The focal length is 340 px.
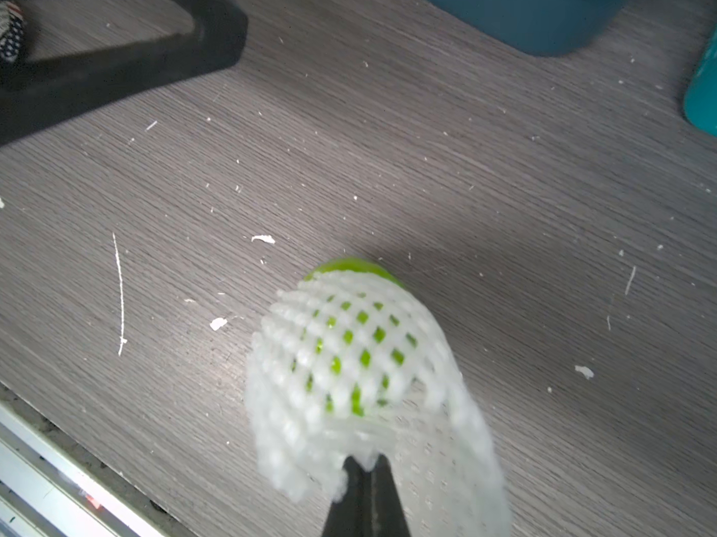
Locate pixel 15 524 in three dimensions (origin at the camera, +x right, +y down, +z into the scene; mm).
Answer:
(-235, 164, 239)

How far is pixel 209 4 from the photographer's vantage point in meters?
0.10

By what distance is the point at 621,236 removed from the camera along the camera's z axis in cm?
19.3

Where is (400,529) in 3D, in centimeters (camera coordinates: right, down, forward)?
(0.8, 4.8, 6.6)

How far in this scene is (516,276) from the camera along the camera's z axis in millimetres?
201

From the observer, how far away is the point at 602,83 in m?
0.20

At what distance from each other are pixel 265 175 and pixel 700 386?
0.28 meters

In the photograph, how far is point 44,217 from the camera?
255 mm

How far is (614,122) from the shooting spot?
19.8 cm

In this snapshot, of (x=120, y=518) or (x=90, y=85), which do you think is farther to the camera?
(x=120, y=518)

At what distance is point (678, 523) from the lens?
0.582 feet

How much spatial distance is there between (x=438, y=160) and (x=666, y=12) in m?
0.15

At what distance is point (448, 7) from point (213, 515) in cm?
33.3

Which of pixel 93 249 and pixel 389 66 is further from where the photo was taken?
pixel 93 249

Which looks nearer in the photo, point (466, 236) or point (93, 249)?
point (466, 236)

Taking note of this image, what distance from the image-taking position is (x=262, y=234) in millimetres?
228

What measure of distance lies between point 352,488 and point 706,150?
0.25m
